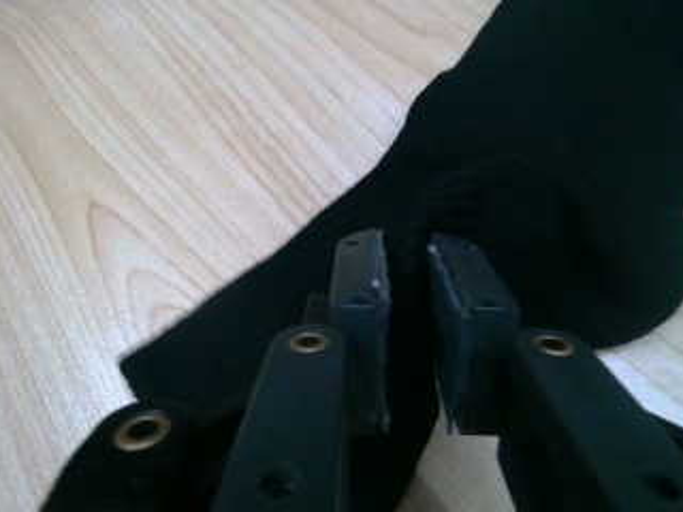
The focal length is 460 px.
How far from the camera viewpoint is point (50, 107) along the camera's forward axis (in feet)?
0.573

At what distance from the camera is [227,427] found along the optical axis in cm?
6.5

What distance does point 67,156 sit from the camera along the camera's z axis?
16.3cm

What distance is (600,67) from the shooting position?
146mm

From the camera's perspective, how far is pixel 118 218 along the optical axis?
0.147 meters

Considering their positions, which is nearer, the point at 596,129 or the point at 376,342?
the point at 376,342

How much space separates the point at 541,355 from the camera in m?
0.067

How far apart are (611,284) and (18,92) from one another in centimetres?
21.1

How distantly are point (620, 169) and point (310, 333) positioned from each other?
3.94 inches

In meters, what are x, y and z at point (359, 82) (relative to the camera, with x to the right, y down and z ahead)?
(0.007, -0.061, 0.162)

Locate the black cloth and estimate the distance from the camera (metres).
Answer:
[558, 161], 0.125 metres

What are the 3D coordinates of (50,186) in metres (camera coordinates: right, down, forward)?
(-0.096, -0.023, 0.157)

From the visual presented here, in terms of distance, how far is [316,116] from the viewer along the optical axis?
15.7cm

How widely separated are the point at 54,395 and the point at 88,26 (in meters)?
0.152

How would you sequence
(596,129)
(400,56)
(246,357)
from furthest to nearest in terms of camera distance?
(400,56)
(596,129)
(246,357)

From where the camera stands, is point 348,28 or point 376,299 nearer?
point 376,299

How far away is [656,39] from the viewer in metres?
0.150

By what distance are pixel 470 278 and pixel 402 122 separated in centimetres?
8.2
